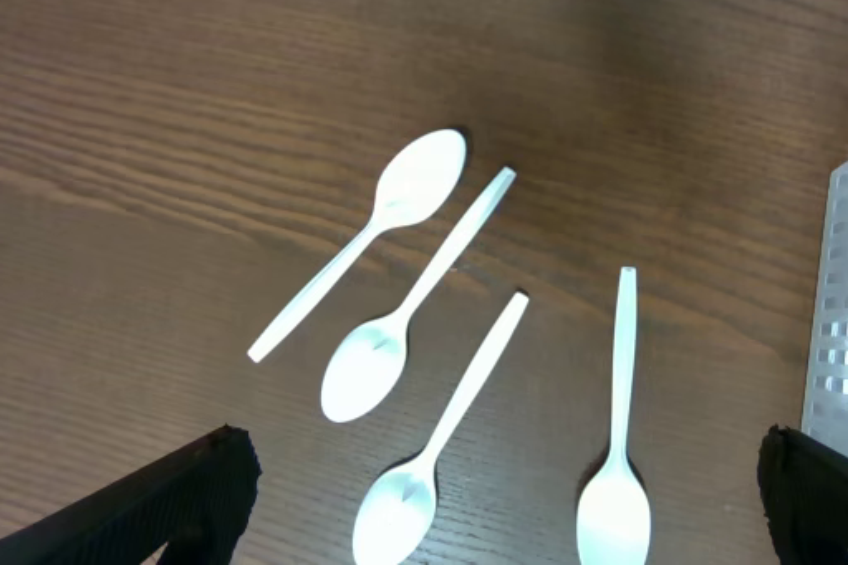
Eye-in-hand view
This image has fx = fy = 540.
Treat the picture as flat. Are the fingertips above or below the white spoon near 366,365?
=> below
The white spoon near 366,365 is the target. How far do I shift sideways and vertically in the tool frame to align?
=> 7.3 cm to the left; 10.5 cm down
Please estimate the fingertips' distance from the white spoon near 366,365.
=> 21.2 cm
